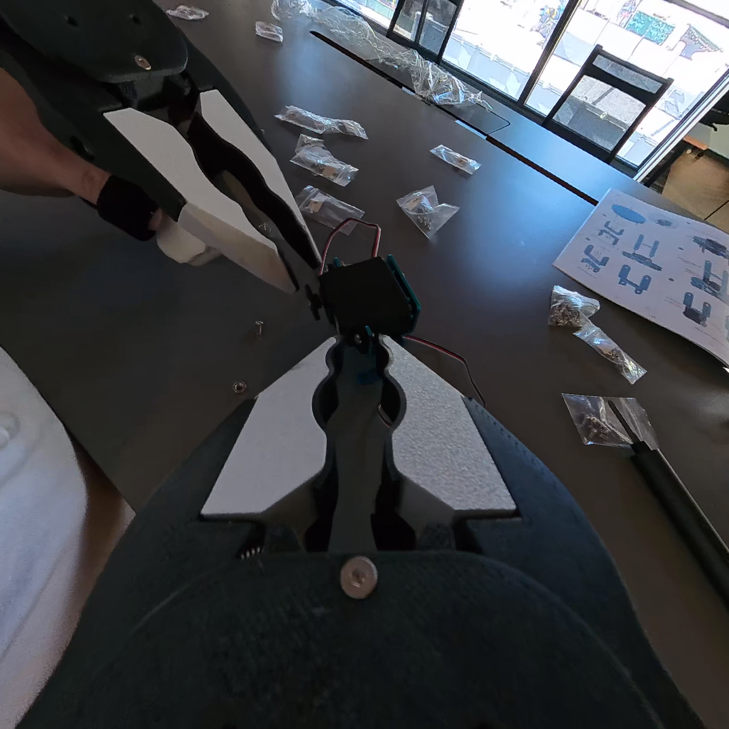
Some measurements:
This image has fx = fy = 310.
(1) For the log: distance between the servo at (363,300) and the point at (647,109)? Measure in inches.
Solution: Roughly 97.5in.
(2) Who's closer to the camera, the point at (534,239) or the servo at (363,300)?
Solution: The servo at (363,300).
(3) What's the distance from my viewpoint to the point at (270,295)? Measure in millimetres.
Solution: Roughly 224mm.
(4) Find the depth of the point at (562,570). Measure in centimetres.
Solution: Roughly 5.4cm.
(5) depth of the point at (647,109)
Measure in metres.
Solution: Roughly 1.624m.
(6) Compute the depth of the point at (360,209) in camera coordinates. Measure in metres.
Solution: Roughly 0.302m.
